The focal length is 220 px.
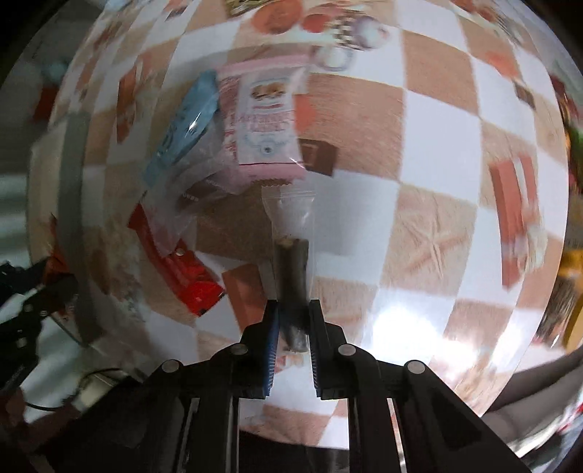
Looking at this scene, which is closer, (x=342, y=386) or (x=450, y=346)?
(x=342, y=386)

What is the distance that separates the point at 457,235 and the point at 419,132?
0.067 metres

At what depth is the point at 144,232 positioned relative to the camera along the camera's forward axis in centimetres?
13.4

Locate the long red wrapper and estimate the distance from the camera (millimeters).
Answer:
(175,266), 135 millimeters

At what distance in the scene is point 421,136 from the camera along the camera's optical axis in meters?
0.106

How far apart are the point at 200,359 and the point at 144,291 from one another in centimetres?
7.5

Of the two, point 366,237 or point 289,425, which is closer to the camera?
point 366,237

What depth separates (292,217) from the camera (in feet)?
0.375

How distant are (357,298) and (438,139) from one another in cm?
11.2

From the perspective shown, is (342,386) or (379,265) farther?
(379,265)

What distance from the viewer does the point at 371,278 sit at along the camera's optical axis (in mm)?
128

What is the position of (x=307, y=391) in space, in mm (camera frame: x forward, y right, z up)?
(152, 12, -112)

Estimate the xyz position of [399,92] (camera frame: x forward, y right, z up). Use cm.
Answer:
(10.2, 6.5, 9.6)

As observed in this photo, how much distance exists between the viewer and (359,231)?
12.4 cm

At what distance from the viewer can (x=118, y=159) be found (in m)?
0.142

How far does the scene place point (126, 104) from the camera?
0.131m

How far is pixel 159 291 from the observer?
0.157 metres

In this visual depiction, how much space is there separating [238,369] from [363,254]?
0.299ft
